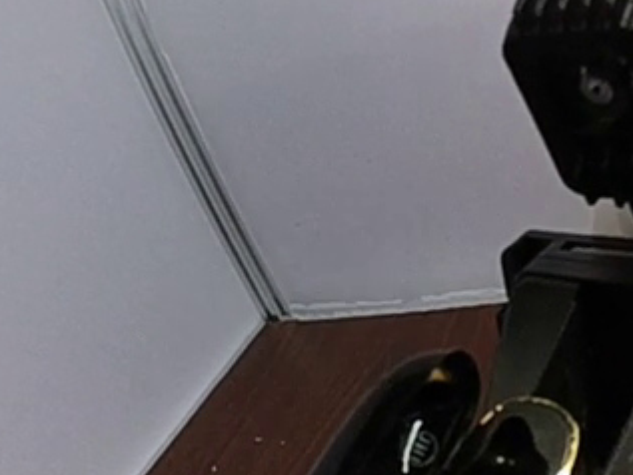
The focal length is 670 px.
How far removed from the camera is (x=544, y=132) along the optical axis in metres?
0.138

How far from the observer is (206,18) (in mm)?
802

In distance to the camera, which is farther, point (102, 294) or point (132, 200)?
point (132, 200)

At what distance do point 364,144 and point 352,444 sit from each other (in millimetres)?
688

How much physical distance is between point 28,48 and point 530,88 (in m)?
0.741

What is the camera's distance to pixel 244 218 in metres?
0.949

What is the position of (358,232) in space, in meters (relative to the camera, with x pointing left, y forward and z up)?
(-0.054, 0.864, 0.007)

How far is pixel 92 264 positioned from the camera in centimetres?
77.5

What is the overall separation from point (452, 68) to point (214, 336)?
48.1cm

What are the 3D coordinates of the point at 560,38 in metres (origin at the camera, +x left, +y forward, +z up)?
(-0.045, 0.116, 0.037)

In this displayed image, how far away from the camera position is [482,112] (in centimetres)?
69.6

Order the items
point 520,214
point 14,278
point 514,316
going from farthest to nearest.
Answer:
point 520,214
point 14,278
point 514,316

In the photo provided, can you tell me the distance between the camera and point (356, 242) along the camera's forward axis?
0.876 m

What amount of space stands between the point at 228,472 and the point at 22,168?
0.400m

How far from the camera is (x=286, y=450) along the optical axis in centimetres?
68.1

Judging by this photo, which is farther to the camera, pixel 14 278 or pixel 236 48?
pixel 236 48

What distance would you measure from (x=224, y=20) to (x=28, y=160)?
289 mm

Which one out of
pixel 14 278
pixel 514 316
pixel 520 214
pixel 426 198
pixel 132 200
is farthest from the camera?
pixel 132 200

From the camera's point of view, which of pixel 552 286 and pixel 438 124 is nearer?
pixel 552 286

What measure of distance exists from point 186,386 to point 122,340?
4.49 inches

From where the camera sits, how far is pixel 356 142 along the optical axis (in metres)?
0.794

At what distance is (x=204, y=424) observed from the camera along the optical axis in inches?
30.96

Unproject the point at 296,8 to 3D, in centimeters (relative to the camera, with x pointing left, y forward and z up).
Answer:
(2.6, 73.6, 25.9)
